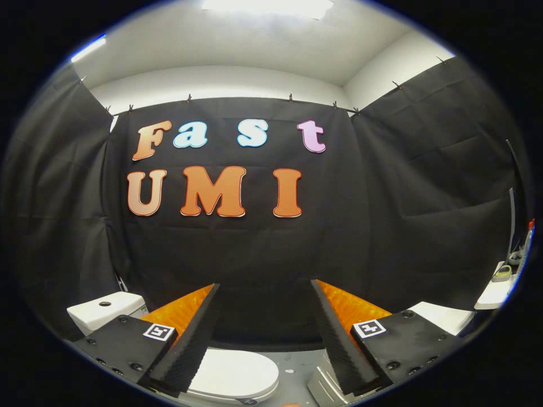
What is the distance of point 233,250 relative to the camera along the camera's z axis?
106.5 cm

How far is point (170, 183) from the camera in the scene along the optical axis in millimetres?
1071

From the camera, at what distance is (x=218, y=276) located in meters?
1.034

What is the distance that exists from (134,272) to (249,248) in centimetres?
99.3

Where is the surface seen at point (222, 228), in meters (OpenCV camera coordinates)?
(-0.296, 0.171, 1.071)

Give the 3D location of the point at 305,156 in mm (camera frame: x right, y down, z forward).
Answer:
(239, -377, 1217)

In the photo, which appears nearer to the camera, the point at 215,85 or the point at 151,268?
the point at 151,268

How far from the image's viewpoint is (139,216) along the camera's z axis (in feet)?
3.366

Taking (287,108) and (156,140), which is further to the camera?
(287,108)

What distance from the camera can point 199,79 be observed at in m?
1.642

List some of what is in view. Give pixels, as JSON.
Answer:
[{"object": "white shelf", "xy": [493, 291]}, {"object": "bottle", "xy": [528, 241]}, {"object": "white cistern", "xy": [104, 310]}]

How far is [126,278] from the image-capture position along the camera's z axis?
0.985 meters

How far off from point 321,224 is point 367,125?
0.987 m

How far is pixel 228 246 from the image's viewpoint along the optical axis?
3.486 ft

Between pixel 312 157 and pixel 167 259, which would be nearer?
pixel 167 259

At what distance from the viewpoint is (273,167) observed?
1171mm

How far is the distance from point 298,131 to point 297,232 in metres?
0.831

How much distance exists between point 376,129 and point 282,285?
1.455 metres
